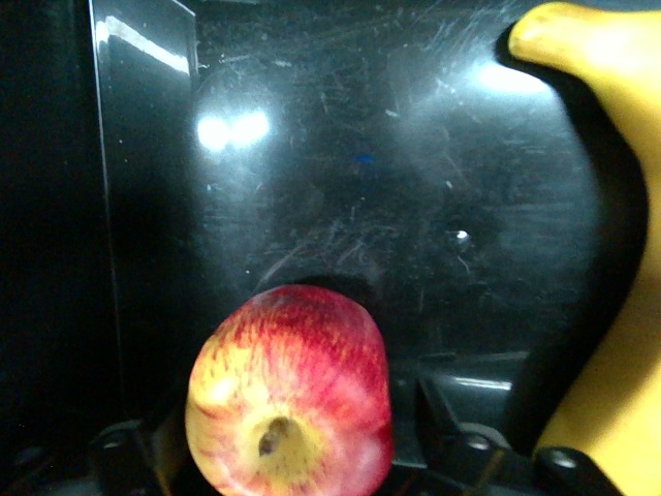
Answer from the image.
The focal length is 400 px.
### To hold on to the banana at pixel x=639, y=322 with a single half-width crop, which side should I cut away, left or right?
left

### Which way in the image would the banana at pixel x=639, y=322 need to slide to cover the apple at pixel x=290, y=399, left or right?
left

